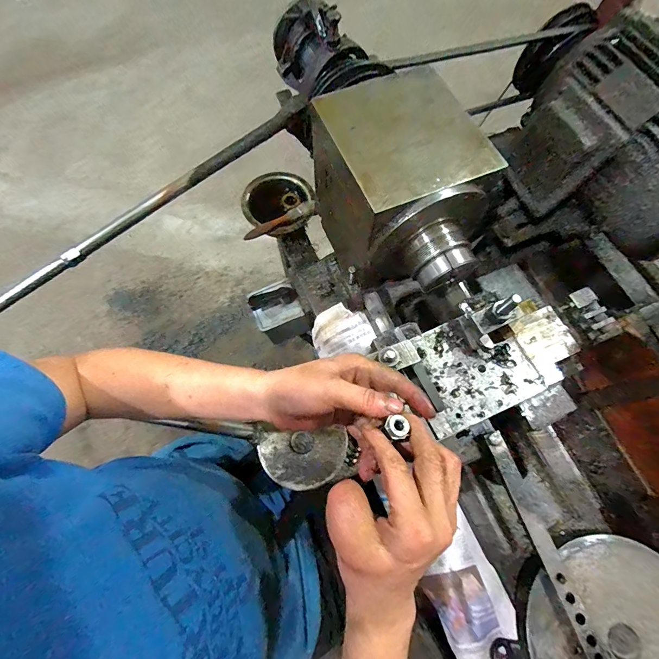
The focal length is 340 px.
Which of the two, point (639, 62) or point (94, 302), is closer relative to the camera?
point (639, 62)

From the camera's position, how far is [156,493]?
288 millimetres

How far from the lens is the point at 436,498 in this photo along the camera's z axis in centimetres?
22.5

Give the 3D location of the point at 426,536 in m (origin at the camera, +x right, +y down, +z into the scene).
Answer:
(0.058, 0.123, 0.205)

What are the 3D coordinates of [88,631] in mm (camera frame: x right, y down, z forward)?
(-124, 155, 176)

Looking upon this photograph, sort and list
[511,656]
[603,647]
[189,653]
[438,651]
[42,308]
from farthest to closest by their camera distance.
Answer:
[42,308] → [438,651] → [511,656] → [603,647] → [189,653]

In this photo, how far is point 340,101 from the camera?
0.393m

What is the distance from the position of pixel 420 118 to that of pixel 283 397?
1.136 ft

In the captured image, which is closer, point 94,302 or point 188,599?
point 188,599

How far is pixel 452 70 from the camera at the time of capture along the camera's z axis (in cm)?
90.2

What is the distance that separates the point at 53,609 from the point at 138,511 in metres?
0.085

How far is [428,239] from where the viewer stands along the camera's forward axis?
0.381m

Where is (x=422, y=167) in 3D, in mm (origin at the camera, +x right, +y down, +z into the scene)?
(98, -171, 363)

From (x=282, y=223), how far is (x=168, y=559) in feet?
1.705

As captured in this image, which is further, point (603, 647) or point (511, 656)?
point (511, 656)

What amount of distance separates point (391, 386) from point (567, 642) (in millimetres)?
334

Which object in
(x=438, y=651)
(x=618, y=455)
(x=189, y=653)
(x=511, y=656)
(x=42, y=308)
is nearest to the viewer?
(x=189, y=653)

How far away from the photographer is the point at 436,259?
0.377 m

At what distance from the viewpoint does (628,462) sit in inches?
20.22

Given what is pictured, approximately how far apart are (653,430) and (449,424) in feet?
1.098

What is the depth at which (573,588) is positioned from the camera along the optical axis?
0.353 metres

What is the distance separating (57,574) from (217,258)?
147.0cm

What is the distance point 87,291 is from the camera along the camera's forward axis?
1.403m
